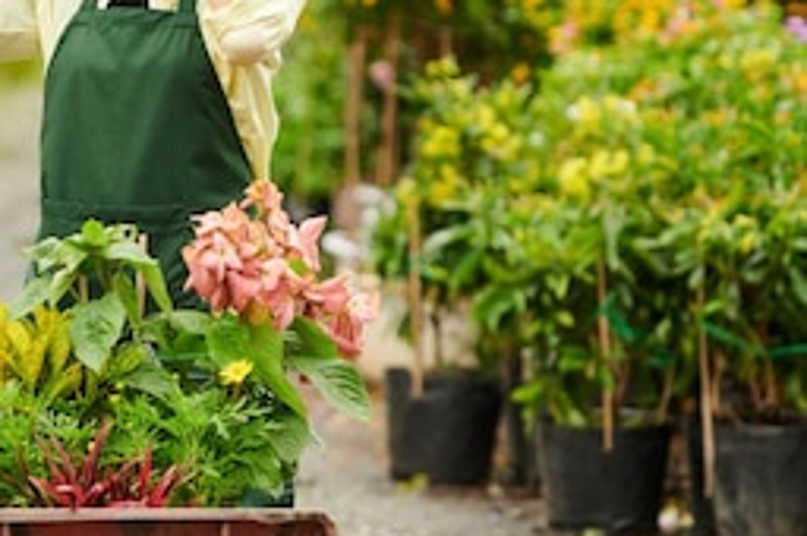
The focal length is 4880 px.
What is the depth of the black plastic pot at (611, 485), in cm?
1198.2
